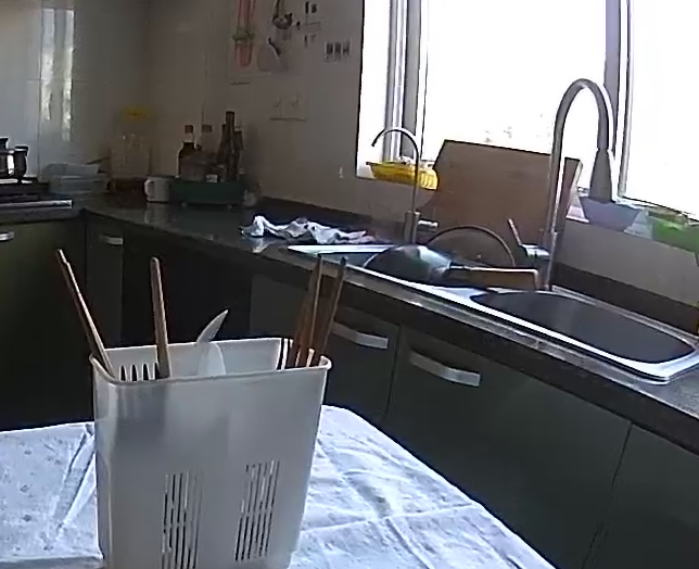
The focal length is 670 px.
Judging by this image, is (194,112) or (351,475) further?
(194,112)

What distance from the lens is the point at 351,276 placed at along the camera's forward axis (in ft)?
3.794

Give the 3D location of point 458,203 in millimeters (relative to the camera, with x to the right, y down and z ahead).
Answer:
(264, -195, 1578)

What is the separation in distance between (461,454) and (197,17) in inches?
76.53

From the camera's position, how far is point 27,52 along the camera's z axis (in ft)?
7.241

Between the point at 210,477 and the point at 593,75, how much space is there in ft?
4.662

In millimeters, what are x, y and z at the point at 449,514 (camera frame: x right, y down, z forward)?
(95, 195, 563)

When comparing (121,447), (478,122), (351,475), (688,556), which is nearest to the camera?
(121,447)

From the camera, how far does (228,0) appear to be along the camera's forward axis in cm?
220.0

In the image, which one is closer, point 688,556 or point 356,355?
point 688,556

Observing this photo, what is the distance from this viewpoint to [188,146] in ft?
7.187

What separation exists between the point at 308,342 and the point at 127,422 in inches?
5.44

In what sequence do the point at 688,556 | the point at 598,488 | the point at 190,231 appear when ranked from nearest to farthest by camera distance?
the point at 688,556 → the point at 598,488 → the point at 190,231

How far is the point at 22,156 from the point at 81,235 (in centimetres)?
38.2

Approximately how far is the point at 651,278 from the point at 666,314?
9.2cm

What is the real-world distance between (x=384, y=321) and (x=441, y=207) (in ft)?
2.055

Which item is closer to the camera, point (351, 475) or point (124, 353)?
point (124, 353)

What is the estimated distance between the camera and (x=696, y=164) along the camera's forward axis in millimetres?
1320

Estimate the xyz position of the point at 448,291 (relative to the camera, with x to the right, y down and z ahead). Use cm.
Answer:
(16.7, 0.8, 111.9)

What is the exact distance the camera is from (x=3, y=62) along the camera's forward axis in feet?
7.056

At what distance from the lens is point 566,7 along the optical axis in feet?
4.894

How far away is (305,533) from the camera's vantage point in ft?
1.606

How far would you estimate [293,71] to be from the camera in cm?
204.3
